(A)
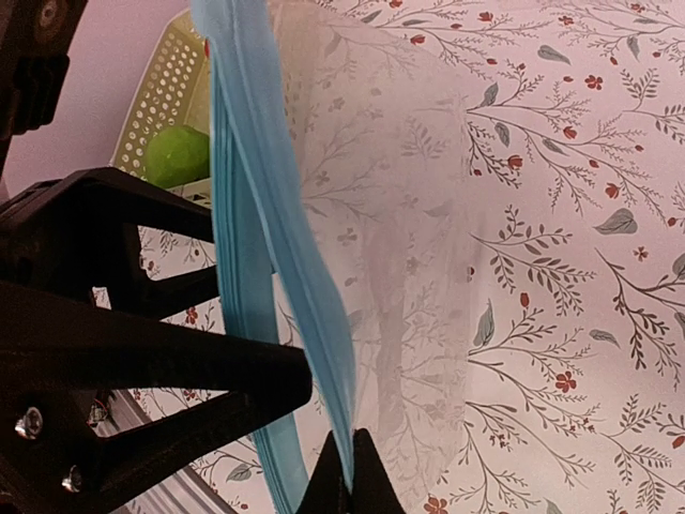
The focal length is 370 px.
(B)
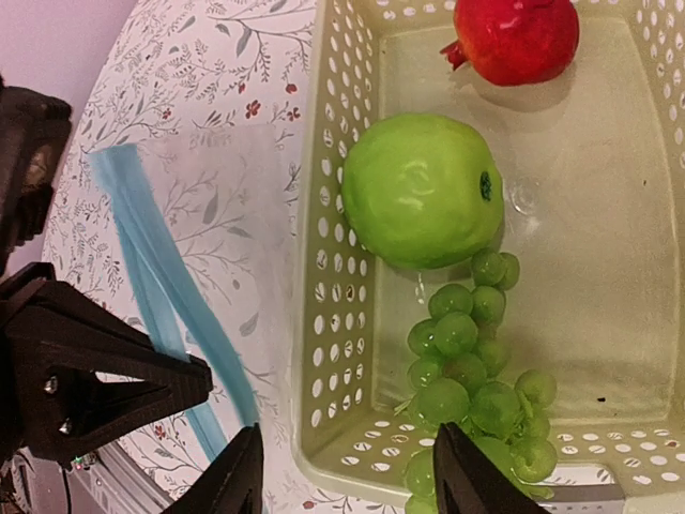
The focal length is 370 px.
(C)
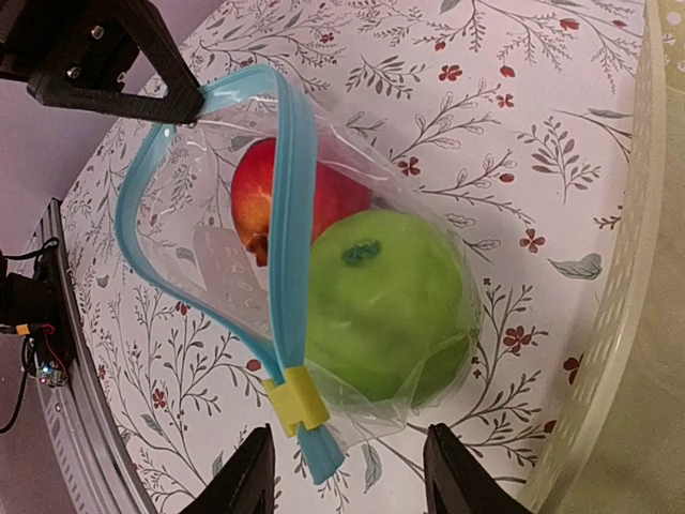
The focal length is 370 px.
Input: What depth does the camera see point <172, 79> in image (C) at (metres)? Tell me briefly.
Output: Roughly 0.133 m from the viewpoint.
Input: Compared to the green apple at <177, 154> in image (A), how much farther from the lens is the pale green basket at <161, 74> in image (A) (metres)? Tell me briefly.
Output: by 0.083 m
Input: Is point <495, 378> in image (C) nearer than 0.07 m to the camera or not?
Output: no
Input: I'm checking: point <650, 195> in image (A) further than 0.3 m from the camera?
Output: no
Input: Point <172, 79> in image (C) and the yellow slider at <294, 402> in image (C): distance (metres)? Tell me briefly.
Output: I get 0.136 m.
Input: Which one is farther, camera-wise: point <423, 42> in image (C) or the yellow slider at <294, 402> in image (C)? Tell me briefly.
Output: It's point <423, 42> in image (C).
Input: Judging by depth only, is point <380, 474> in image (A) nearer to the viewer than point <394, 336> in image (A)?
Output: yes
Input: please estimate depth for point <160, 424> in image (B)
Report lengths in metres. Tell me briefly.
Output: It's about 0.294 m away.
